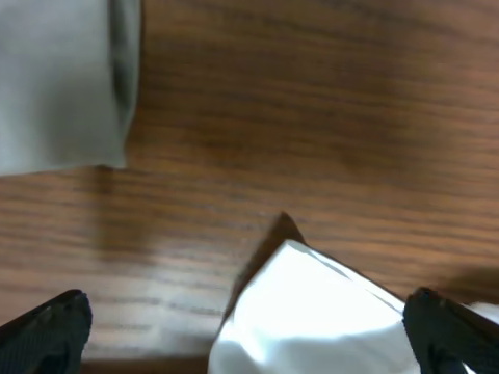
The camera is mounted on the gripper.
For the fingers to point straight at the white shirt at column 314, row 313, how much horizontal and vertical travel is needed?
right: 2.8 centimetres and down: 3.6 centimetres
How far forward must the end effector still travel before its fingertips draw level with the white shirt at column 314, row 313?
3.2 centimetres
